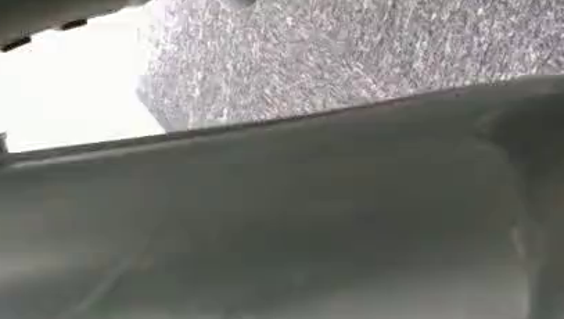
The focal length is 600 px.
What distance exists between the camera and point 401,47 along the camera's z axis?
0.834 metres

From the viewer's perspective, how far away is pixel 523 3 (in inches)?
25.90

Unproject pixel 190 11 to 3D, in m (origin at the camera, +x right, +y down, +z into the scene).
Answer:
(-0.192, -0.315, 1.265)

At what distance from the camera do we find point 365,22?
2.869 ft

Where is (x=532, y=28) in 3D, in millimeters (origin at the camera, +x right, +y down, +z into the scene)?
(292, -152, 660)

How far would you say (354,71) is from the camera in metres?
0.929

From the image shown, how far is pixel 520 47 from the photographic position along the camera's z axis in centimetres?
67.9

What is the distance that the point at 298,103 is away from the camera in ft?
3.498

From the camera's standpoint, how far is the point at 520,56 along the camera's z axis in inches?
26.90

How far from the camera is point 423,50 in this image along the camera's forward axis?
0.803 metres

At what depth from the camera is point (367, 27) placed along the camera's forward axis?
0.871 meters
